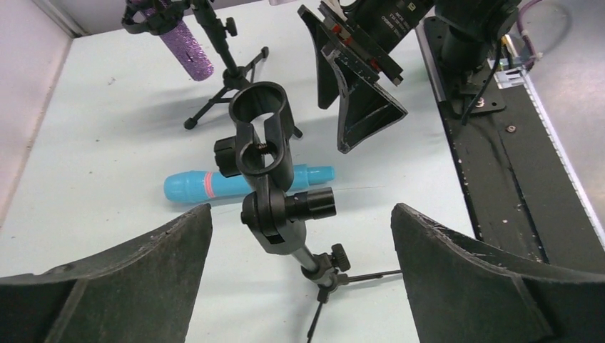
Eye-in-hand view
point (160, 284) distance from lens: 9.4 cm
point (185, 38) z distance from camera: 40.5 cm
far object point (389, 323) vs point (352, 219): point (352, 219)
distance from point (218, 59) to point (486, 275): 58.6 cm
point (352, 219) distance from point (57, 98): 62.3 cm
